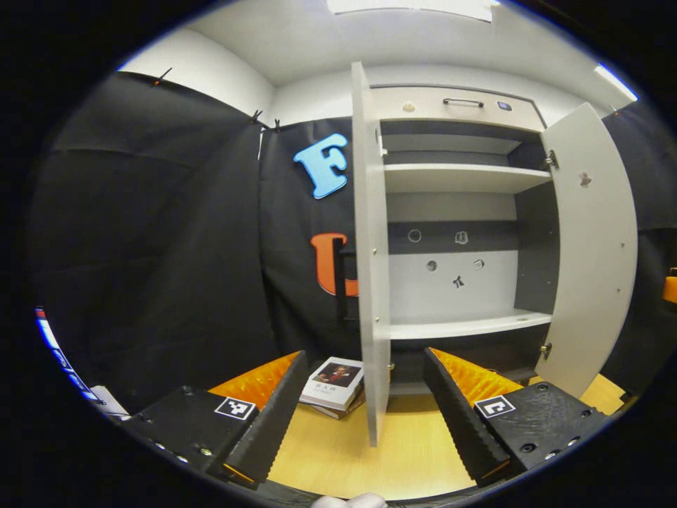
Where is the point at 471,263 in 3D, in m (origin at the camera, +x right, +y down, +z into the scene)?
(0.440, 0.035, 0.656)

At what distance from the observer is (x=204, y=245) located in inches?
28.30

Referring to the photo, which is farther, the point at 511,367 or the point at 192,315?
the point at 192,315

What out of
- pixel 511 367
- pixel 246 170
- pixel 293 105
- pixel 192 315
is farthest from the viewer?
pixel 293 105

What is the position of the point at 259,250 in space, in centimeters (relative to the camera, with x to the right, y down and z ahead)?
(-35.9, -2.0, 97.4)

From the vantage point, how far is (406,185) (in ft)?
1.945

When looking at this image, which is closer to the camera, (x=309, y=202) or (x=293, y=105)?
(x=309, y=202)

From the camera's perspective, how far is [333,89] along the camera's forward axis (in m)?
1.272

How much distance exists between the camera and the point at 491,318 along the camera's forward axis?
53.8 centimetres

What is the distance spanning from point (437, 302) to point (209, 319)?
32.28 inches

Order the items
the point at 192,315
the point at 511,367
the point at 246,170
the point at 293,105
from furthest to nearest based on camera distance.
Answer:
the point at 293,105 > the point at 246,170 > the point at 192,315 > the point at 511,367

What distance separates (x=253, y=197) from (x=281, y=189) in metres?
0.134

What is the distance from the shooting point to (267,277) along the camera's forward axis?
977mm

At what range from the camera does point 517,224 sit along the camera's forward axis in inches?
23.01

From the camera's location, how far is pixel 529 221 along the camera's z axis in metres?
0.504

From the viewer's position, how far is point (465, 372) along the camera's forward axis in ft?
0.326

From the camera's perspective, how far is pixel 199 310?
0.673 meters

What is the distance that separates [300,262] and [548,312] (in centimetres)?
93.1

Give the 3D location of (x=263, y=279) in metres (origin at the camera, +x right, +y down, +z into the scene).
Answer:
(-0.344, 0.127, 0.983)

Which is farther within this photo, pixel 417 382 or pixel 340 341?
pixel 340 341

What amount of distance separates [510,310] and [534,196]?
17.82 inches

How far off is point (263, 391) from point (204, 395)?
3.4 cm

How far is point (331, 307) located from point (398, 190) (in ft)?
1.983
